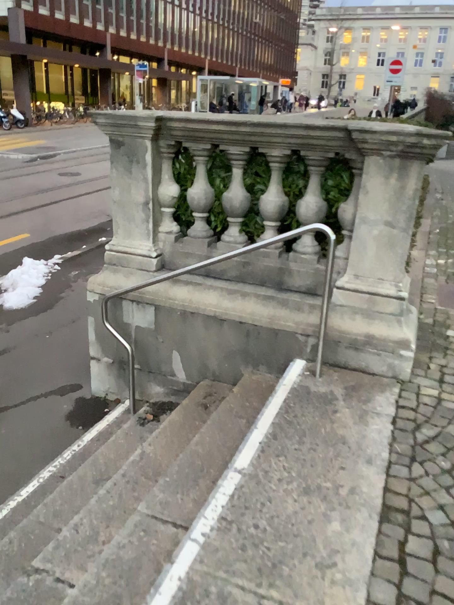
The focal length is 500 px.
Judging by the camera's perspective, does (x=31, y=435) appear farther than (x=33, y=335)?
No

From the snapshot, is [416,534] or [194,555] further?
[416,534]

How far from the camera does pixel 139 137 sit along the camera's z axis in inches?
132

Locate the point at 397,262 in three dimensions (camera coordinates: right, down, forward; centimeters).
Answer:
(103, -20, 300)

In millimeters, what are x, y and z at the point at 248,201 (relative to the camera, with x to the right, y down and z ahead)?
(151, -646, 3393)

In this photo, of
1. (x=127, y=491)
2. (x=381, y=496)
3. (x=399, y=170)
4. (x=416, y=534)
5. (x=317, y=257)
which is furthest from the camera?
(x=317, y=257)

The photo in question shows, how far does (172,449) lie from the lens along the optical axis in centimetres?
268

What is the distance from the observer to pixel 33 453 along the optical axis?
3.30 meters

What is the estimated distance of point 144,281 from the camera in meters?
3.40

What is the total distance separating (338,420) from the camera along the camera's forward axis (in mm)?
2551

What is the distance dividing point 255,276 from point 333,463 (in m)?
1.48

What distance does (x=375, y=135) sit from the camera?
9.26ft

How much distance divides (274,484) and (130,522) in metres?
0.63

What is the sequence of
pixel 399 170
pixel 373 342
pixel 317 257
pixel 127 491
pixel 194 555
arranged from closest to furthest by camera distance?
pixel 194 555 → pixel 127 491 → pixel 399 170 → pixel 373 342 → pixel 317 257

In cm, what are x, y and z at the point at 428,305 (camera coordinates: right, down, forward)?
(161, 7, 398)

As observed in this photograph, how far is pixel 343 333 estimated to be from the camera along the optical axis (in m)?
3.10

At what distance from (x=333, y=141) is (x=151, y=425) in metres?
2.04

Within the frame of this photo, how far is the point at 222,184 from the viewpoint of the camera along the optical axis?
3.48 meters

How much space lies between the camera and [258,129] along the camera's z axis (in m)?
3.09

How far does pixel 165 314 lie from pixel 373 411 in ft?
5.19

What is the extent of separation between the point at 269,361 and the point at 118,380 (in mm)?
1257

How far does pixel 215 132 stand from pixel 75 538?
242cm

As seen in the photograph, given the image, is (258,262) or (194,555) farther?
(258,262)
